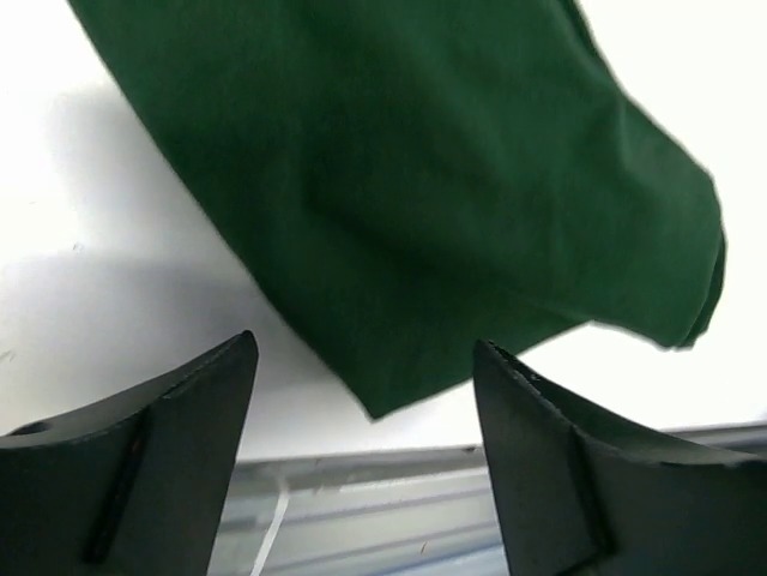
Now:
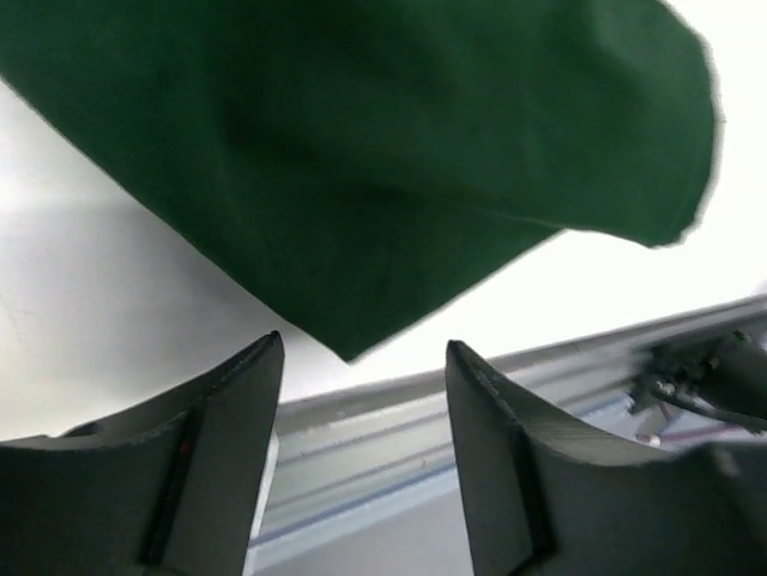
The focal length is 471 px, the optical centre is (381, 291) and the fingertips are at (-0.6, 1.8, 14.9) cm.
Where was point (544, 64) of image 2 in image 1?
[570, 175]
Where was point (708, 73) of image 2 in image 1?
[718, 204]
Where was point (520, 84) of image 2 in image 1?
[549, 189]
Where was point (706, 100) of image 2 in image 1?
[716, 223]
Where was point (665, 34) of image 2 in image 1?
[678, 165]
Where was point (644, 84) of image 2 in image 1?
[659, 202]
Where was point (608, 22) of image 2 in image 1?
[624, 148]
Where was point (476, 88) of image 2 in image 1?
[512, 188]
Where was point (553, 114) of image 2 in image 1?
[576, 217]
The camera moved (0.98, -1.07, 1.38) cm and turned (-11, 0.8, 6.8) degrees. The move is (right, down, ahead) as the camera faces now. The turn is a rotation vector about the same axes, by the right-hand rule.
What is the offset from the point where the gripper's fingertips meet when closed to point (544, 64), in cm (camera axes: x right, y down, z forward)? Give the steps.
Same point in image 1: (570, 175)
Lens distortion: small
Corrected for the turn = (570, 175) rotated by (11, -0.8, -6.8) degrees = (554, 51)
Disparity in y = 51 - 64 = -13 px
Pixels from centre = 51 - 291 = -240 px
Depth = (focal length * move down - pixels from centre * move ahead) / disparity = (471 * (-1.07) - (-240) * 1.38) / (-13) = (-503.97 - (-331.2)) / (-13) = -172.77 / (-13) = 13.3 cm
Right of the camera = (x - centre x) * depth / focal length = (544 - 381) * 13.3 / 471 = 4.6 cm
Down from the camera = (y - centre y) * depth / focal length = (64 - 291) * 13.3 / 471 = -6.4 cm
From the fingertips = (right, down, depth) - fingertips = (4.6, -6.4, 13.3) - (-0.6, 1.8, 14.9) = (5.2, -8.2, -1.6) cm
Between the fingers? no
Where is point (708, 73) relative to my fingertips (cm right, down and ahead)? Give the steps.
Same point in image 1: (718, 204)
Lens distortion: small
Corrected for the turn = (718, 204) rotated by (11, -0.8, -6.8) degrees = (711, 65)
Disparity in y = 65 - 73 = -8 px, too small to triangulate
Depth ≈ 15.3 cm
Right of the camera ≈ 10.8 cm
Down from the camera ≈ -7.2 cm
From the fingertips = (right, down, depth) - fingertips = (10.8, -7.2, 15.3) - (-0.6, 1.8, 14.9) = (11.4, -9.0, 0.4) cm
Between the fingers? no
